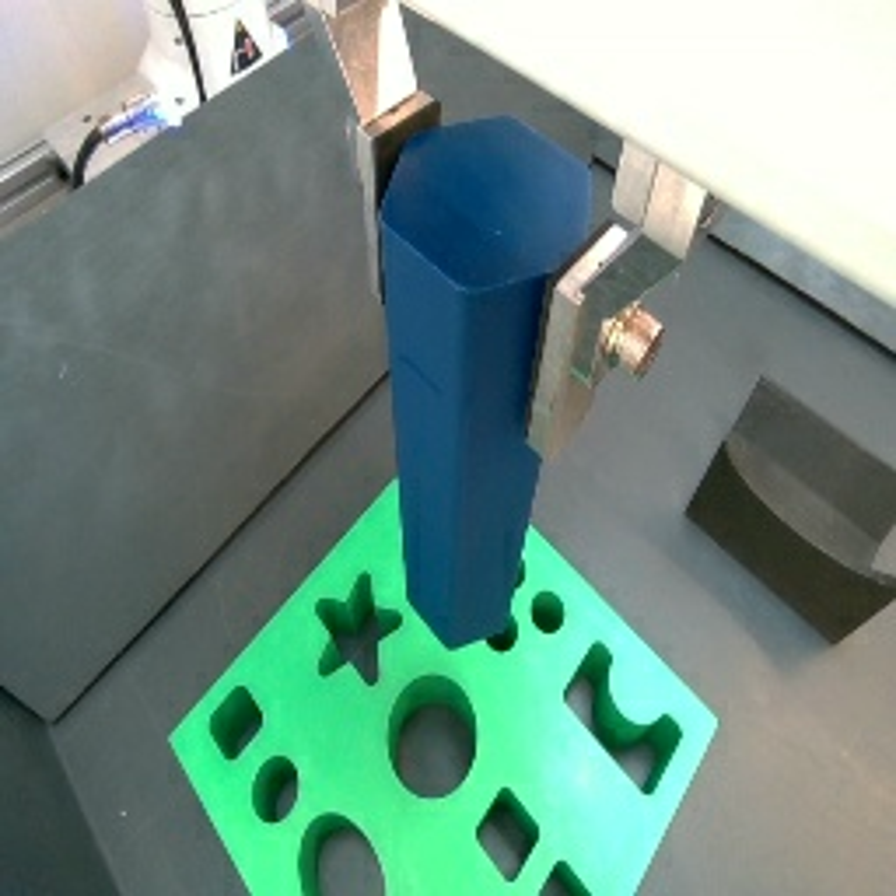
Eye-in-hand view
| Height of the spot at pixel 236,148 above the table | 5.6 inches |
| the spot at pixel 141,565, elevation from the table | 1.2 inches |
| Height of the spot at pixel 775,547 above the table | 1.3 inches |
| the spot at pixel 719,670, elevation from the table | 0.0 inches |
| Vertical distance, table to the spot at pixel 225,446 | 1.6 inches |
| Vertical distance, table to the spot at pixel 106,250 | 5.7 inches |
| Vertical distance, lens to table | 15.1 inches |
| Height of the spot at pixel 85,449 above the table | 3.5 inches |
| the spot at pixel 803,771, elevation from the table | 0.0 inches |
